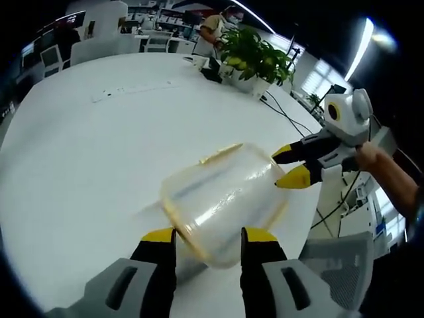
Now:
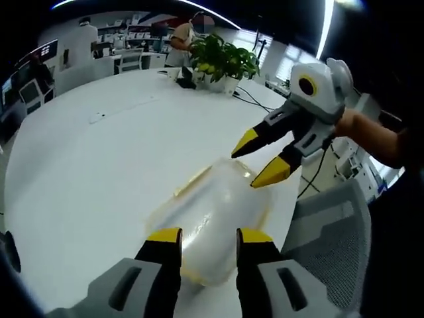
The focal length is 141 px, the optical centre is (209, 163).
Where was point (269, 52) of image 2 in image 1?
[299, 62]
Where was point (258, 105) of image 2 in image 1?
[284, 115]
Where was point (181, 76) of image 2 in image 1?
[208, 67]
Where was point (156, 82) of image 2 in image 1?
[180, 68]
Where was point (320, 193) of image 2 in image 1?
[333, 238]
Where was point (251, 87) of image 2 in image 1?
[277, 94]
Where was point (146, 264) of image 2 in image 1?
on the gripper
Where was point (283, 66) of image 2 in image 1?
[310, 79]
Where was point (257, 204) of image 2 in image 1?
hidden
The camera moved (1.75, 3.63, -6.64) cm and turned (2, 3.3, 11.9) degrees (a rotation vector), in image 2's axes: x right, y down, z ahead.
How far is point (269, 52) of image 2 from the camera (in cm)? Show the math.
In image 1: (299, 62)
Lens distortion: too large to triangulate
Depth ~ 358.2 cm
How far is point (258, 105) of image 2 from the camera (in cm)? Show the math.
In image 1: (284, 115)
Lens distortion: too large to triangulate
Depth ~ 74.5 cm
